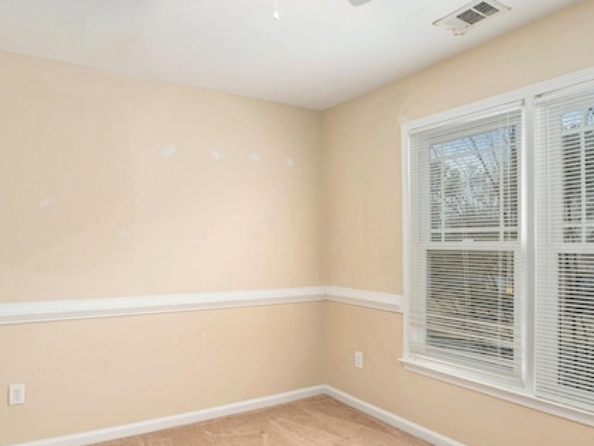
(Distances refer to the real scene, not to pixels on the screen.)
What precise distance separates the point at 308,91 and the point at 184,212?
134 cm

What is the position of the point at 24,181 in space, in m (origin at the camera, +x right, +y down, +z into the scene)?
(-1.71, -0.26, 2.86)

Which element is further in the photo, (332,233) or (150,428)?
(332,233)

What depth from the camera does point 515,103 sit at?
8.51 ft

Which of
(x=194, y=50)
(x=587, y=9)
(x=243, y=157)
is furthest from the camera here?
(x=243, y=157)

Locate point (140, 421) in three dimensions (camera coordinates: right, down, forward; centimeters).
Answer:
(-110, 140, 310)

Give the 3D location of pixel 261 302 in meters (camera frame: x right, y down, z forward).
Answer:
(-0.29, 0.66, 3.70)

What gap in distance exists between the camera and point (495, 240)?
8.87 ft

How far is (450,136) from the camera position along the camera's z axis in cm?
302

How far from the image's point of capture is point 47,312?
2844 millimetres

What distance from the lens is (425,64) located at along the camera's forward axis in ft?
10.1

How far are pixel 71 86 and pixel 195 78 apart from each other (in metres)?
0.82

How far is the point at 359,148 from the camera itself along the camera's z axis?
3718 millimetres

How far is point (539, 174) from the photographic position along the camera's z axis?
8.06ft

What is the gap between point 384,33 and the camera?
8.67 feet

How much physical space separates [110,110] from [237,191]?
1.07 m

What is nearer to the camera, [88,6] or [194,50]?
[88,6]

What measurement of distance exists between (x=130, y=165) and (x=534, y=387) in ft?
9.43

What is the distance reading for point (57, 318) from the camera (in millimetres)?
2883

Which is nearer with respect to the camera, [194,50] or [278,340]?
[194,50]

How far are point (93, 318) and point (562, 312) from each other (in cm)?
283

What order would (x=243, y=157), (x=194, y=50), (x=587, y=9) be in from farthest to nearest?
(x=243, y=157), (x=194, y=50), (x=587, y=9)

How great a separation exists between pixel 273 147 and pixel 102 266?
165cm
